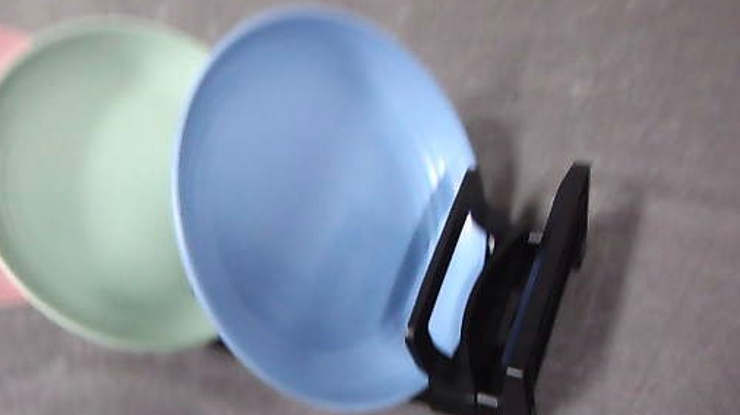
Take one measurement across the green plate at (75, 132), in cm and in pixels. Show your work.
Physical size ≈ 18.4 cm
Edge pixels: (85, 20), (95, 341)
Size in pixels = √((95 - 85)² + (341 - 20)²) = 321 px
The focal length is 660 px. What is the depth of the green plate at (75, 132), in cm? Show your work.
Depth = focal length × physical size / size in pixels = 660 × 18.4 / 321 = 37.8 cm
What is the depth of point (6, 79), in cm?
35.1
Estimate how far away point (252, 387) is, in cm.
40.2
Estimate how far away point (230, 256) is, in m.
0.320
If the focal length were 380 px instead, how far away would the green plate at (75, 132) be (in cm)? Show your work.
Depth = focal length × physical size / size in pixels = 380 × 18.4 / 321 = 21.8 cm
